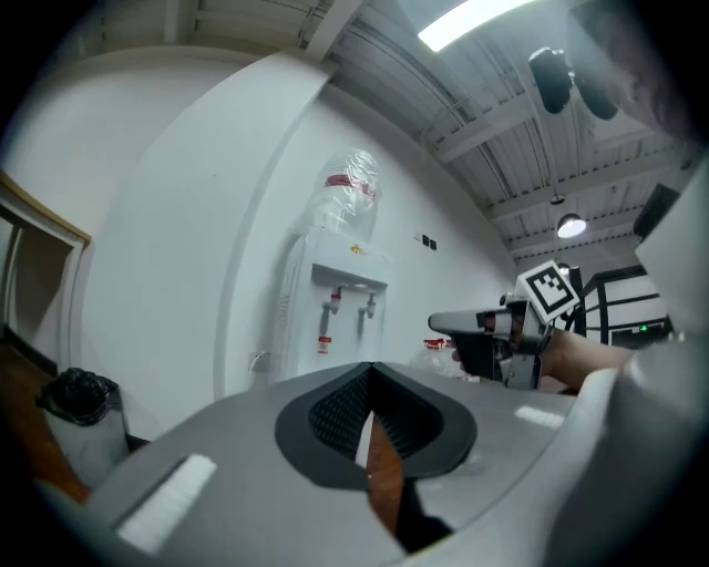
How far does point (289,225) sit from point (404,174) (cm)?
126.9 cm
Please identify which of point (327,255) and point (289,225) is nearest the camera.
Point (327,255)
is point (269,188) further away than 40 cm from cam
Yep
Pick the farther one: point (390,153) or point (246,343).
Point (390,153)
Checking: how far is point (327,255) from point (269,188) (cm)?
66.3 cm
